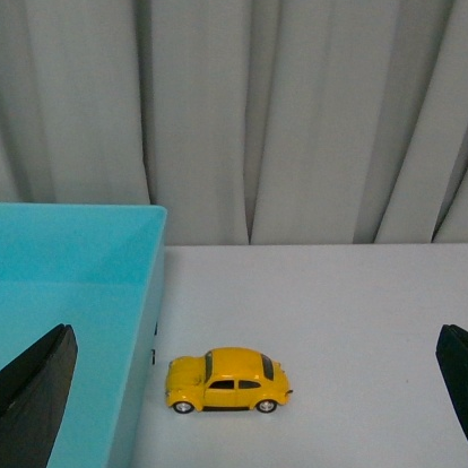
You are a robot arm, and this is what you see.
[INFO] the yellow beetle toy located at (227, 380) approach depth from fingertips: 0.171m.
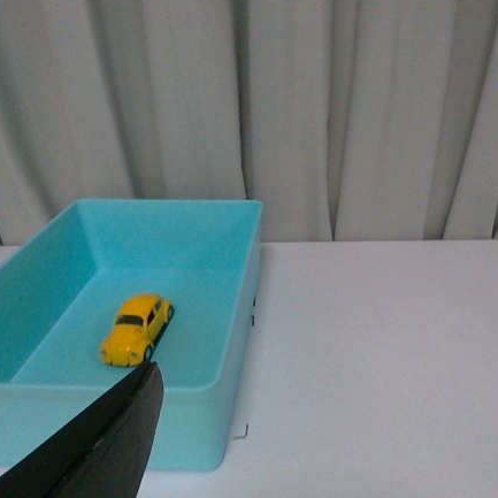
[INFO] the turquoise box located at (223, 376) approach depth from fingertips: 0.159m.
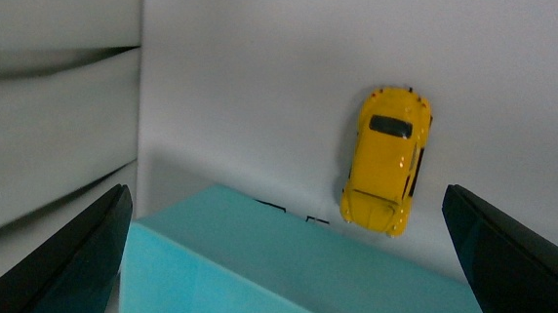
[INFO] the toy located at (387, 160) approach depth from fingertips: 0.114m.
